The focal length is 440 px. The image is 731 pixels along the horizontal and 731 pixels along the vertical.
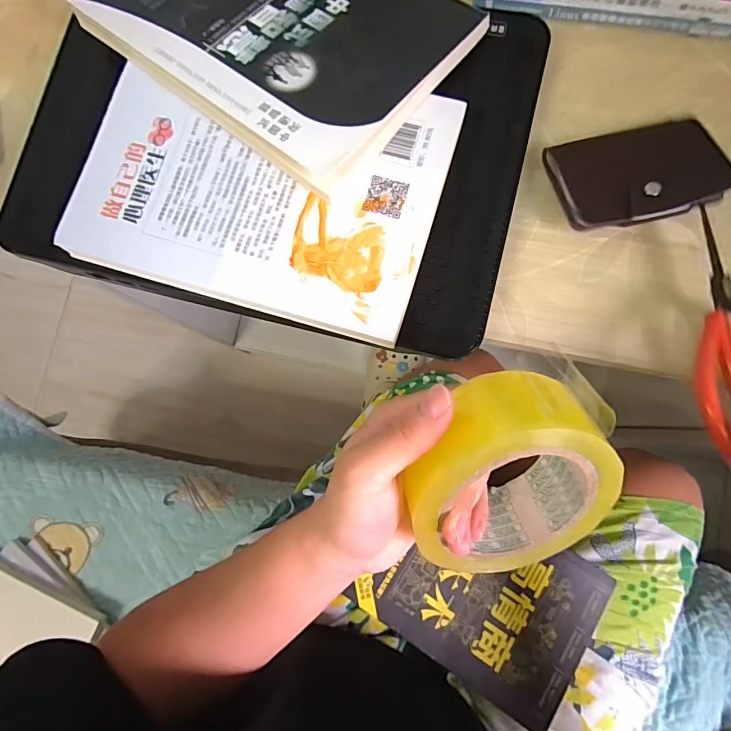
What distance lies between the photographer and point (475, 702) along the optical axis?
15.55 inches

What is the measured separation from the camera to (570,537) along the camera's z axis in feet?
0.759

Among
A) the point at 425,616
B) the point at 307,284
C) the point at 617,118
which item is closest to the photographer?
the point at 307,284

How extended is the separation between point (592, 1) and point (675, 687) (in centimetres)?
65.3

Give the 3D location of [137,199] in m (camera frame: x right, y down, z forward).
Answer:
(-0.155, -0.112, 0.296)

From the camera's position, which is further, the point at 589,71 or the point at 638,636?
the point at 638,636

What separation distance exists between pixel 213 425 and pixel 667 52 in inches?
49.73

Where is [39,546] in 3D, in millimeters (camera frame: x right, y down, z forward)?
(-413, 228, 553)

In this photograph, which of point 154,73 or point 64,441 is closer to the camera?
point 154,73

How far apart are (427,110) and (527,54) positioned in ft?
0.300

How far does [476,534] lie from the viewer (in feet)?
0.748

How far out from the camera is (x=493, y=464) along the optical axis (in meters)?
0.195

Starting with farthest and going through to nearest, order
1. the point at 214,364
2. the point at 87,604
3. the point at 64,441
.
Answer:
the point at 214,364 > the point at 64,441 > the point at 87,604

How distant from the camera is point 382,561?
25.1cm

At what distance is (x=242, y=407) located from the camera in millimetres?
1326

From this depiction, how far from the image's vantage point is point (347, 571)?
9.87 inches

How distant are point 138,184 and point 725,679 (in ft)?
2.360

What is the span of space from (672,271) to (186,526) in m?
0.567

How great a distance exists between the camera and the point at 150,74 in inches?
11.98

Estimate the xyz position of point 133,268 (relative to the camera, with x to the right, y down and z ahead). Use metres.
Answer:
(-0.158, -0.066, 0.297)

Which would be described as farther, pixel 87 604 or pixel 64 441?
pixel 64 441

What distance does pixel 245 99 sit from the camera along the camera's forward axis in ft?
0.901
